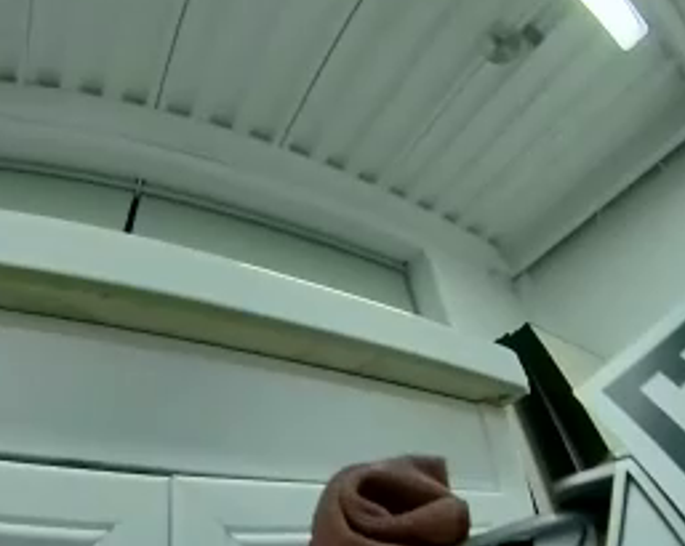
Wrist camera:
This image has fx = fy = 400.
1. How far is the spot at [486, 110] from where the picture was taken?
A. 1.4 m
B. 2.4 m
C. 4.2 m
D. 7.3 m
B. 2.4 m
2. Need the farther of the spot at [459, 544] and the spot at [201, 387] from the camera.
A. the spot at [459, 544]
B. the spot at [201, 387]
B. the spot at [201, 387]
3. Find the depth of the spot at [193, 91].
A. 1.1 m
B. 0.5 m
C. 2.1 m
C. 2.1 m
